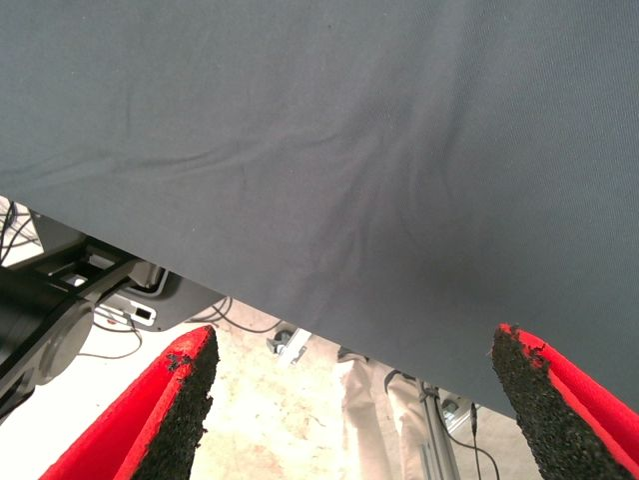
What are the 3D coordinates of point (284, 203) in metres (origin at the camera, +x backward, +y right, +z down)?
(-0.249, -0.025, -0.028)

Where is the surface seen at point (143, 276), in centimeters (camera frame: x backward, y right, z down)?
(-86.2, -40.3, 6.7)

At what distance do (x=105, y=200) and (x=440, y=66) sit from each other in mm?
223

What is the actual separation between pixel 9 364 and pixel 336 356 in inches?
46.57

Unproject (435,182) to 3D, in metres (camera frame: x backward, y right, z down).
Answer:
(-0.237, 0.070, -0.039)

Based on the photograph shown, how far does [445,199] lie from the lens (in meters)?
0.24

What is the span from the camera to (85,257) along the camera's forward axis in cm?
79.4

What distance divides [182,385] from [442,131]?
7.93 inches

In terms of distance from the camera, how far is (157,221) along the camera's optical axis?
0.848 feet

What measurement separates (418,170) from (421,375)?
0.17m

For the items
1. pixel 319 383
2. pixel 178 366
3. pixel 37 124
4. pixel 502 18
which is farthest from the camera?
pixel 319 383

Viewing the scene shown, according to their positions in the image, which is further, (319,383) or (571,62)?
(319,383)

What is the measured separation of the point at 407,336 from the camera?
0.29 metres

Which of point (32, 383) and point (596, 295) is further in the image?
point (32, 383)

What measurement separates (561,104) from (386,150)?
0.10 meters

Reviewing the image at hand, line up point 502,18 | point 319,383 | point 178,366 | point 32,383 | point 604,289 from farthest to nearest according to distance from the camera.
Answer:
point 319,383, point 32,383, point 604,289, point 502,18, point 178,366

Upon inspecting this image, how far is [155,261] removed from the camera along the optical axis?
0.27 metres

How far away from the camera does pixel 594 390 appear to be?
0.227 feet

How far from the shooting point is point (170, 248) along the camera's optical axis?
0.27 meters

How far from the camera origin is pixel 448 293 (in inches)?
10.64

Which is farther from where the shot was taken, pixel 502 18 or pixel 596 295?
pixel 596 295

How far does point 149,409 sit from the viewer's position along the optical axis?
2.71 inches

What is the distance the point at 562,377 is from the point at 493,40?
0.19 metres
